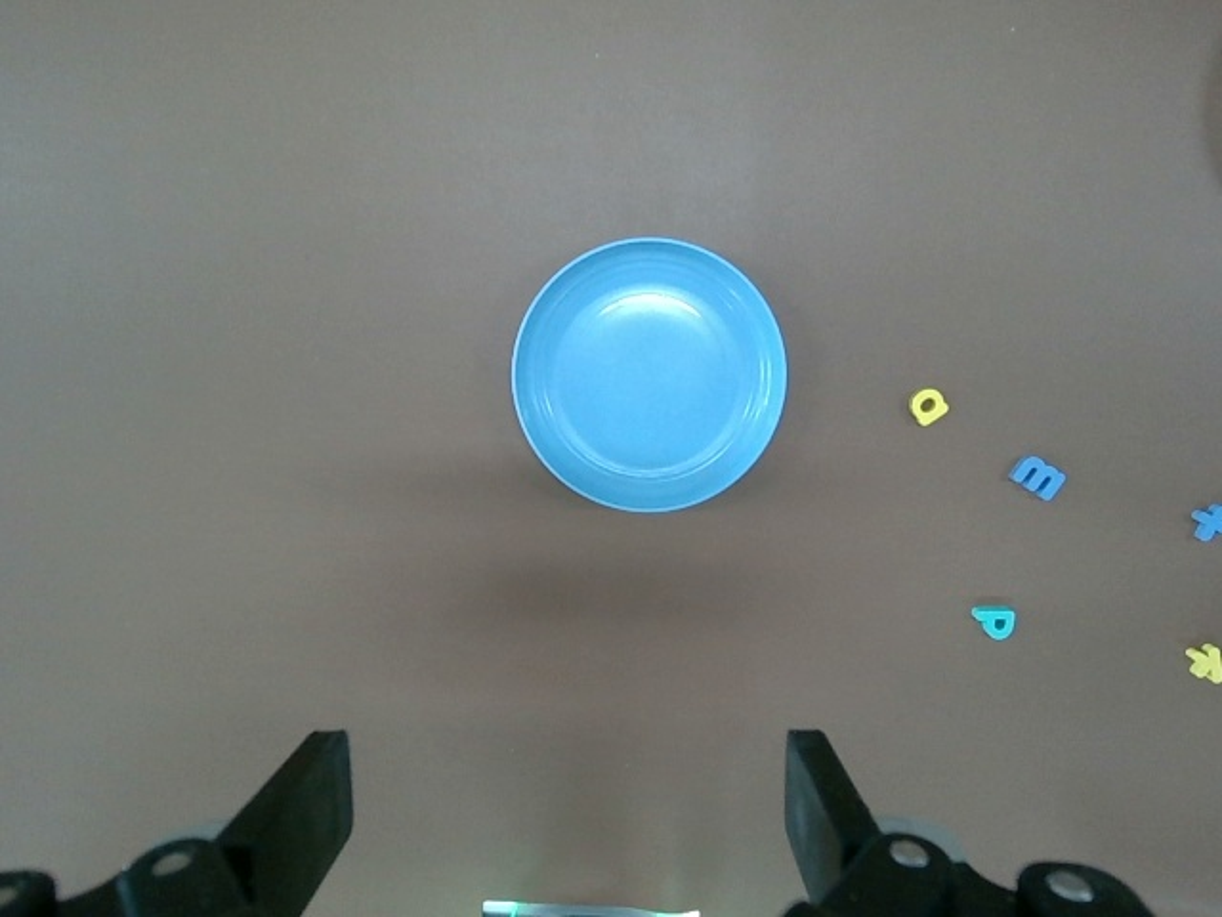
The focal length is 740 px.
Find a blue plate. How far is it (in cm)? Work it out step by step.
Pixel: (650, 373)
Edge pixels: (510, 375), (787, 375)
Size in the image = 787 - 510 = 277 px
Real size: about 19.9 cm
Distance from the camera = focal length * real size / size in the image = 740 * 19.9 / 277 = 53.2 cm
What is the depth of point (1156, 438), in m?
0.565
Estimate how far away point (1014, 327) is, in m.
0.548
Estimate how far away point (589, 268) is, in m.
0.526
